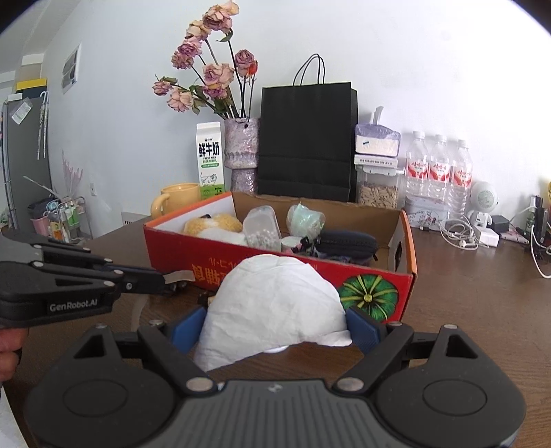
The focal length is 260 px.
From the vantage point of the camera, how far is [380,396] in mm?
49

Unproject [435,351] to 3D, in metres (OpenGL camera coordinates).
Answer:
(0.050, -0.032, -0.064)

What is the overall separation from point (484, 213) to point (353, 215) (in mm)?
422

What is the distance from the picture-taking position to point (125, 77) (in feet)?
2.986

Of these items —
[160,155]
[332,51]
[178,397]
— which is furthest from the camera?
[160,155]

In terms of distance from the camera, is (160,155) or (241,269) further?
(160,155)

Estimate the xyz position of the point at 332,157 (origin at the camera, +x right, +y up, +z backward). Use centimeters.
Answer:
(13.4, 21.9, -58.0)

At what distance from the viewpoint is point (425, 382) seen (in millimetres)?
51

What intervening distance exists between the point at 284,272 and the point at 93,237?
196.7 centimetres

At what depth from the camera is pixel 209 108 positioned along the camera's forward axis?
2.605 ft

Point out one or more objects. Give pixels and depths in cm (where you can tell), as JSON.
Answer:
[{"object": "tabletop", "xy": [475, 310], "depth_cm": 24.5}, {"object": "red cardboard box", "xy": [263, 246]}]

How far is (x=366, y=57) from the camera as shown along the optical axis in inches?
20.64

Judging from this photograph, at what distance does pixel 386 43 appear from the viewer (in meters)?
0.481

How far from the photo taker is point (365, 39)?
49.9 centimetres

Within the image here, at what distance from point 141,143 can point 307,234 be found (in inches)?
40.31

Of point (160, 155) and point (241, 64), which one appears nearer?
point (241, 64)

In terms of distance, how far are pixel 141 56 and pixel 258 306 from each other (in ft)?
4.354

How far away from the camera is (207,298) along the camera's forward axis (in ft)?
0.893
